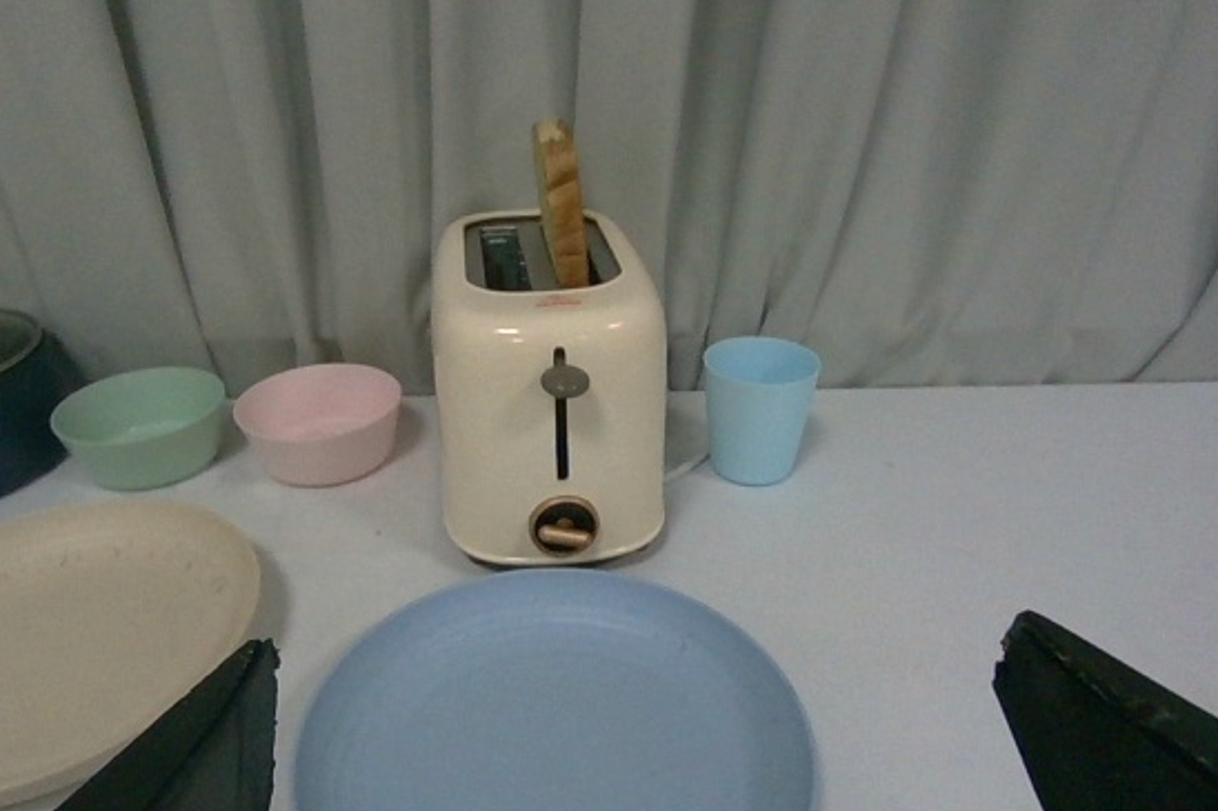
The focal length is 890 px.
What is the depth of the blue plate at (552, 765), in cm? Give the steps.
Actual span ≈ 22.1 cm
Edges: (294, 769), (814, 769)
Span in pixels = 814 - 294 = 520 px
Distance from the camera = focal length * actual span / span in pixels = 890 * 22.1 / 520 = 37.8 cm
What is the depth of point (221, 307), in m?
0.67
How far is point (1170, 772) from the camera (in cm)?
7.4
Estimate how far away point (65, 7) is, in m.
0.54
